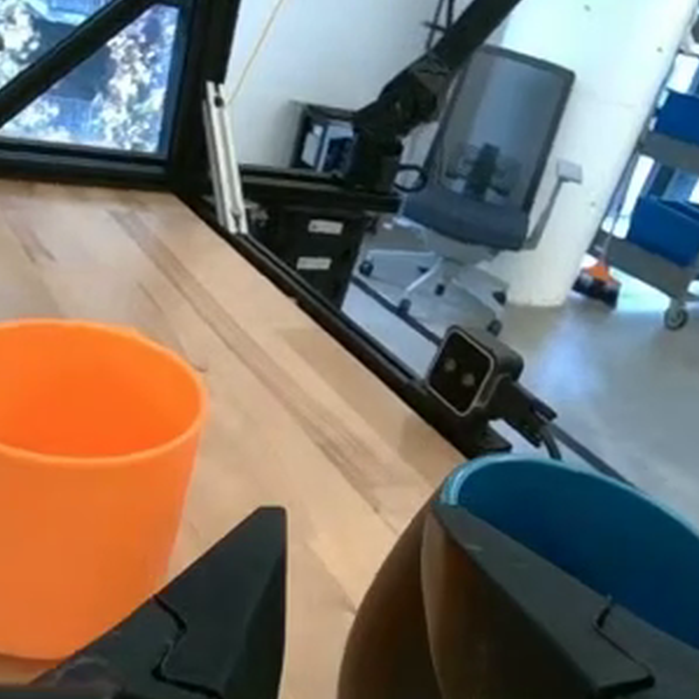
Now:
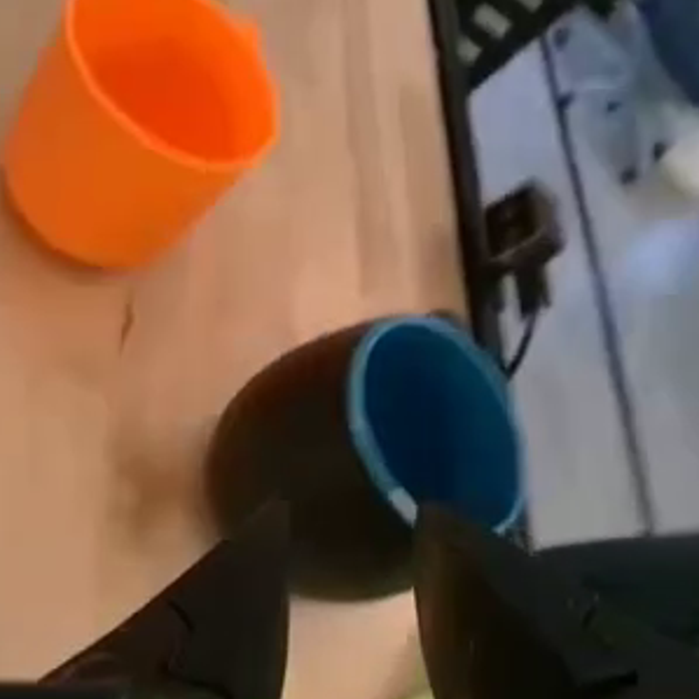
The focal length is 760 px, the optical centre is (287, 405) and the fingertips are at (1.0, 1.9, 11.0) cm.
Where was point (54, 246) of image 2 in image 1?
[5, 654]
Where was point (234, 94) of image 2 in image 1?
[148, 385]
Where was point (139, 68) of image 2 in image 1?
[37, 411]
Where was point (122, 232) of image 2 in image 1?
[87, 598]
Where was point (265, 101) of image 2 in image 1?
[181, 374]
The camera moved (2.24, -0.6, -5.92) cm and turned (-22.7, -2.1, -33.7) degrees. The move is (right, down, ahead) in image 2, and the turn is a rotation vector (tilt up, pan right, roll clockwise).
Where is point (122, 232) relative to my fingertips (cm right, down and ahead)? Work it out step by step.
Match in image 1: (87, 598)
Lens distortion: small
Corrected for the turn = (87, 598) rotated by (22.7, 2.1, 33.7) degrees = (128, 173)
Disparity in y = 173 - 232 = -59 px
Pixels from centre = 173 - 405 = -232 px
Depth = (focal length · move down - pixels from centre · move ahead) / disparity = (760 · (-0.6) - (-232) · (-5.92)) / (-59) = (-456 - 1373.44) / (-59) = -1829.44 / (-59) = 31.0 cm
Right of the camera = (x - centre x) · depth / focal length = (122 - 287) · 31.0 / 760 = -6.7 cm
Down from the camera = (y - centre y) · depth / focal length = (232 - 405) · 31.0 / 760 = -7.1 cm
From the fingertips = (right, down, depth) - fingertips = (-6.7, -7.1, 31.0) - (1.0, 1.9, 11.0) = (-7.7, -9.0, 20.0) cm
Between the fingers? no
